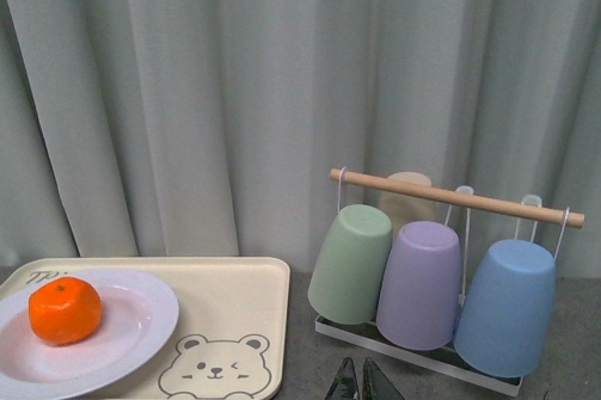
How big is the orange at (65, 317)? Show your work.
Actual size ≈ 7.4 cm
Edge pixels: (65, 277), (65, 344)
Size in pixels = 344 − 277 = 67 px
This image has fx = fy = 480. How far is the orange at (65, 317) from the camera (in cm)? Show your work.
Distance = focal length × actual size / size in pixels = 480 × 7.4 / 67 = 53.0 cm
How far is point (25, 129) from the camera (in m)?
0.585
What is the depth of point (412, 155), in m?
0.602
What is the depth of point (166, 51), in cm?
51.4
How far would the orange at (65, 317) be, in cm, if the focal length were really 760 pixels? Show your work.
Distance = focal length × actual size / size in pixels = 760 × 7.4 / 67 = 83.9 cm
